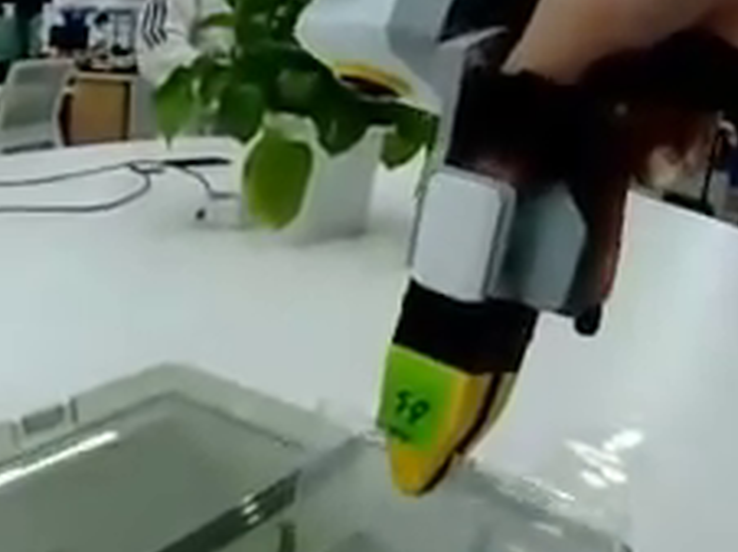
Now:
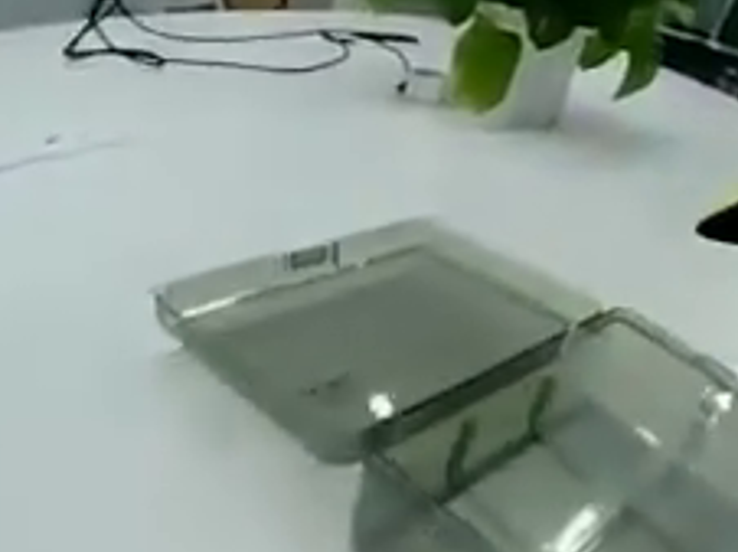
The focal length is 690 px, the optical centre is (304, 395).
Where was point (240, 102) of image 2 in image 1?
[30, 249]
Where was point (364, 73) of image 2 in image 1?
[164, 203]
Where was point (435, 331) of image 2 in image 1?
[165, 488]
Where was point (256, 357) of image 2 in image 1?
out of view
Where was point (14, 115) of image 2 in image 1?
out of view
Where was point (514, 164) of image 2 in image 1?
[307, 281]
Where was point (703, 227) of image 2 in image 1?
moved
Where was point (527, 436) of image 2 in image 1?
out of view
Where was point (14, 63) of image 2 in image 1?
out of view
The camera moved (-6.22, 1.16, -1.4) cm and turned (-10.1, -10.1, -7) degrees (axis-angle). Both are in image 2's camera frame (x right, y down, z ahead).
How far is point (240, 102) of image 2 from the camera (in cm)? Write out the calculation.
Match in image 1: (30, 249)
Lens distortion: too large to triangulate
Depth by eye ≈ 59.8 cm
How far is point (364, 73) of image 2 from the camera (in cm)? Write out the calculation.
Match in image 1: (164, 203)
Lens distortion: too large to triangulate
Depth by eye ≈ 76.7 cm
